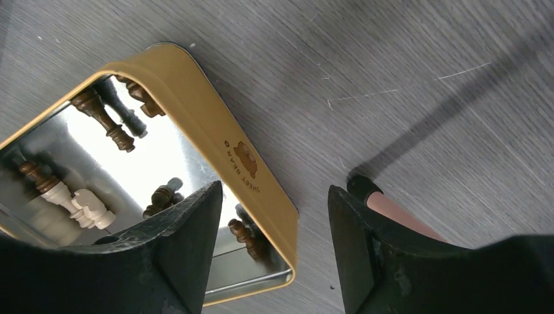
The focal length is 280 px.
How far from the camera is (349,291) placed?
0.102 meters

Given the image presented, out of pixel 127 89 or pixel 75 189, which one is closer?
pixel 127 89

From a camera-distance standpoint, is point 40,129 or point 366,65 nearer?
point 366,65

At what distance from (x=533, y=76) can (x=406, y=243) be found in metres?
0.170

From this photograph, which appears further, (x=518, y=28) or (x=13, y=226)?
(x=13, y=226)

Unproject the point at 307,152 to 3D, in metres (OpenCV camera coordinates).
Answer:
(0.022, -0.004, 0.213)

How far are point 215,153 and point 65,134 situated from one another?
151 millimetres

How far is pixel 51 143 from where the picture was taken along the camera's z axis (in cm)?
23.0

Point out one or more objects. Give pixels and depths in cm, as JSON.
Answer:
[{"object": "pink tripod leg", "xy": [392, 209], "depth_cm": 18.1}, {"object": "gold tin", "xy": [216, 131], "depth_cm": 16.9}]

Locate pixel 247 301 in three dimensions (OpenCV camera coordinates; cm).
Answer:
(-3.7, 17.1, 33.5)

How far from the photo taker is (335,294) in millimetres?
309

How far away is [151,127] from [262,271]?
0.473 feet

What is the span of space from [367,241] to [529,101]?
0.173 m

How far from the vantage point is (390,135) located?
7.81 inches

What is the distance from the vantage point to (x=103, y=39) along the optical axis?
0.593ft

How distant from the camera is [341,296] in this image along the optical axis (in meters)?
0.310

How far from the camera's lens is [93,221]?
0.248 m

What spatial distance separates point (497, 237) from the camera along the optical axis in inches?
9.51
